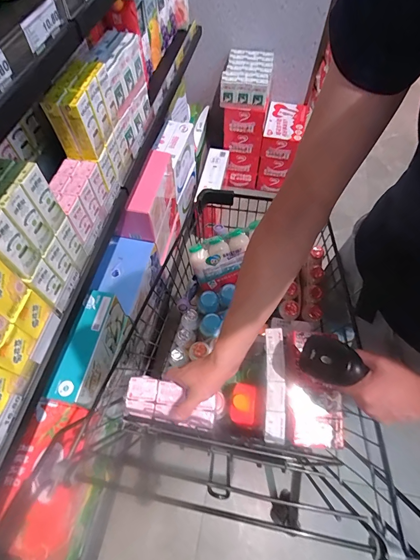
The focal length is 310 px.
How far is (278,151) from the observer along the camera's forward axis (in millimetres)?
1516

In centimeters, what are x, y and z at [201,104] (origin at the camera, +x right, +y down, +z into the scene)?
(-4.3, -89.7, 162.4)

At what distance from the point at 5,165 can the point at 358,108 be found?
499mm

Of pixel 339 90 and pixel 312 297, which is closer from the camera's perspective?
pixel 339 90

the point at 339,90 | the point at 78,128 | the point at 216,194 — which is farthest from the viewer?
the point at 216,194

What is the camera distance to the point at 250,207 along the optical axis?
815 mm

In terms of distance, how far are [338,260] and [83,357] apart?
0.61 metres

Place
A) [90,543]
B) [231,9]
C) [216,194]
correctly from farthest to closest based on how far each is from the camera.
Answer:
[231,9]
[90,543]
[216,194]

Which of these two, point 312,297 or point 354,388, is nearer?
point 354,388

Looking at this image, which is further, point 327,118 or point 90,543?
point 90,543

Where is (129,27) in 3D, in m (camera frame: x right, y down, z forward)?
(-0.214, -0.666, 0.838)

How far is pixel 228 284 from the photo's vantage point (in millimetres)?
801

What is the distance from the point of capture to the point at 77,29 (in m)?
0.51

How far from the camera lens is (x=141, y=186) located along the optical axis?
0.99 m

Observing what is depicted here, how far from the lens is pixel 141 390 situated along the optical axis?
0.54m

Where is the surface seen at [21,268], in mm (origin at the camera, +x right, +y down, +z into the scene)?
(-304, -18, 505)

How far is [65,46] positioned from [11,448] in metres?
0.66

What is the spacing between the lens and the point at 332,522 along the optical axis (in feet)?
3.13

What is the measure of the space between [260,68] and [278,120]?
25.1 centimetres

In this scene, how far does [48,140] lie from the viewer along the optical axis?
738 mm

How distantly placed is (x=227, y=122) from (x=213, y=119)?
167 mm

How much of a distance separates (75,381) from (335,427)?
53.8 centimetres

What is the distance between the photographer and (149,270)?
103.2 centimetres
